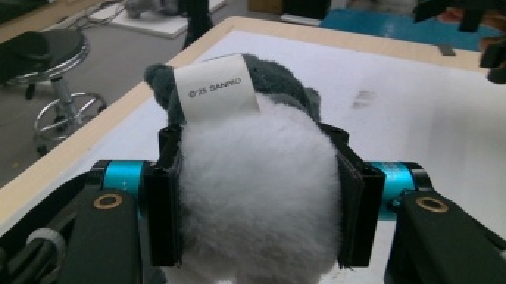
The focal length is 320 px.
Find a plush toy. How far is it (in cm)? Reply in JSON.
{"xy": [259, 180], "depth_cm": 7.9}
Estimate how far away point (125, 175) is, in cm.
8.0
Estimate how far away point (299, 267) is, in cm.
7.6
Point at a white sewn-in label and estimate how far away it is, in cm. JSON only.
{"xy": [214, 81], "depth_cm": 9.3}
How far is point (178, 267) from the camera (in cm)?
8.3
